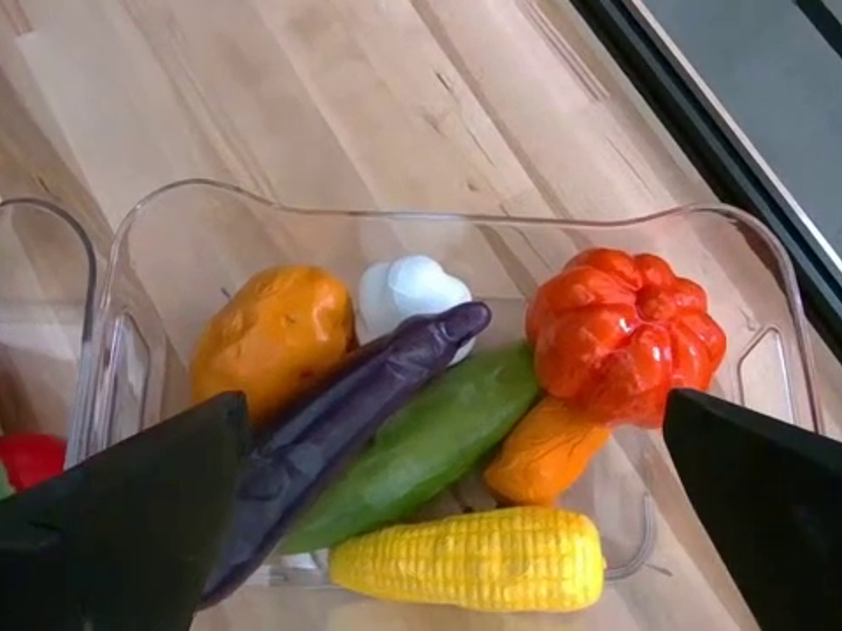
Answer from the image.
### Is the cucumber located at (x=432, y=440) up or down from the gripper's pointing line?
down

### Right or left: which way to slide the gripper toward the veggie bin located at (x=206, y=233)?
left

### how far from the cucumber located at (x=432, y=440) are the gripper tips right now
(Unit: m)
0.15 m

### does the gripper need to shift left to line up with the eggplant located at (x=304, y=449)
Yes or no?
yes

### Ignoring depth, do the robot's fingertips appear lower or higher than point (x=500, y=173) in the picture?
lower

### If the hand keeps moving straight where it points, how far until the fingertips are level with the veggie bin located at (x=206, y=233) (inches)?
8 in

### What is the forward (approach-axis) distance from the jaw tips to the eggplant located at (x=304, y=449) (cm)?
9 cm

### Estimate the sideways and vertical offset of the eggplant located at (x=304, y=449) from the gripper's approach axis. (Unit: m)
left 0.05 m, down 0.07 m

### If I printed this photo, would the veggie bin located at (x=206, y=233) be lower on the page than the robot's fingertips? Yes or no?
no

